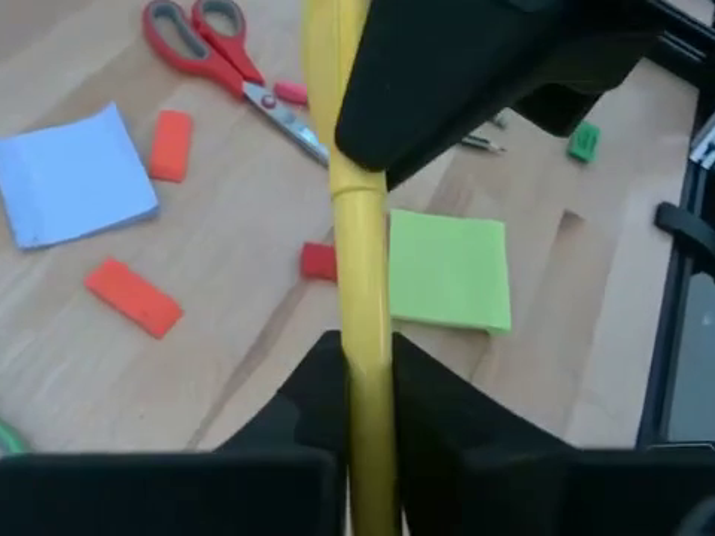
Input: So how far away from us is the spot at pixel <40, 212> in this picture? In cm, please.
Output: 25.2 cm or so.
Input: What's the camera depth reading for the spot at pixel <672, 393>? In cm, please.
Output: Somewhere near 33.2 cm.
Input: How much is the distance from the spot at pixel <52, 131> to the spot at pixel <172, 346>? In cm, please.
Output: ~15.2 cm
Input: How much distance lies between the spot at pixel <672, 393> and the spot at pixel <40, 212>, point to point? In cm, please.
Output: My estimate is 40.7 cm.
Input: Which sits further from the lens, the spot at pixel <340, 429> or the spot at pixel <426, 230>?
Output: The spot at pixel <426, 230>, by depth.
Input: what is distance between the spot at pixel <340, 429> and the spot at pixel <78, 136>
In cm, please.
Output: My estimate is 28.7 cm.
